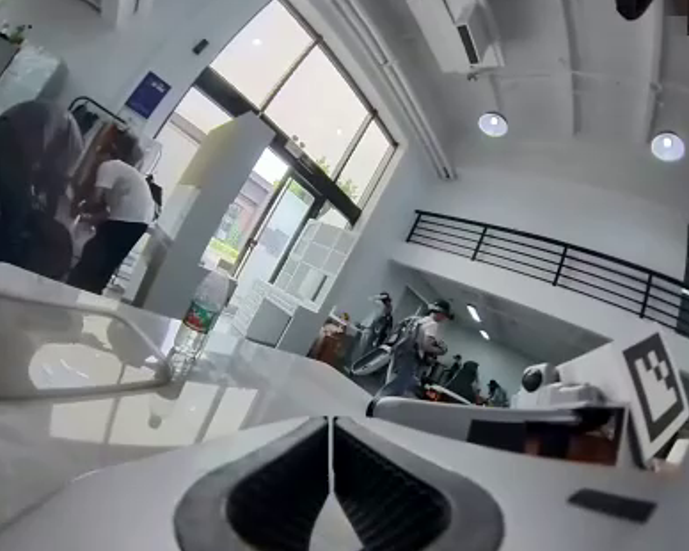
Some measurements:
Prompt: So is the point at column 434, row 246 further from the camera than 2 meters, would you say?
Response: yep

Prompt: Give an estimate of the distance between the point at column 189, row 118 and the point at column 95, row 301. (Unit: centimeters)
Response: approx. 331.8 centimeters

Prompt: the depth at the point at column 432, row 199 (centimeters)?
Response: approx. 565.9 centimeters

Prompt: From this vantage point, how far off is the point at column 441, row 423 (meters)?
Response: approx. 0.119 meters

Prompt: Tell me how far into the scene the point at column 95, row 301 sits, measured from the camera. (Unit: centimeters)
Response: approx. 46.1 centimeters

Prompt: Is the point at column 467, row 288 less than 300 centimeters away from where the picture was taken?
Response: nope

